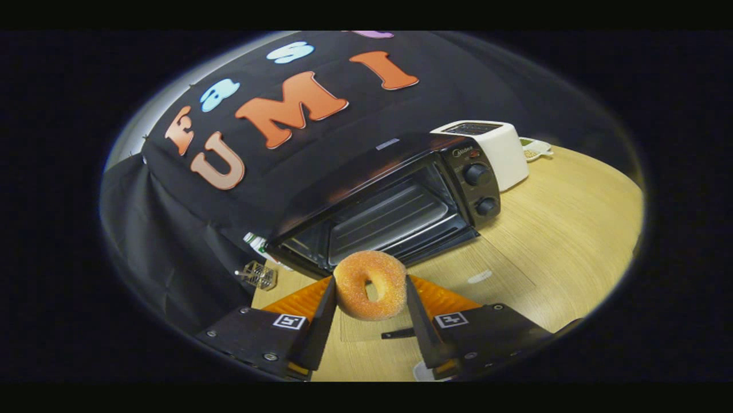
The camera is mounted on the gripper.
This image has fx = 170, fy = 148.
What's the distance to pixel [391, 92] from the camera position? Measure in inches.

19.7 in

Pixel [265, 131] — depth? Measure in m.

0.550 m

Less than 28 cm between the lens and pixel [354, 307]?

yes

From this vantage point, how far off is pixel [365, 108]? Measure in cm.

54.4 cm

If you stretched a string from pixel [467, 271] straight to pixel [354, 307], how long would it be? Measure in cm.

16.1 cm

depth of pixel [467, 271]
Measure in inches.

6.4 in

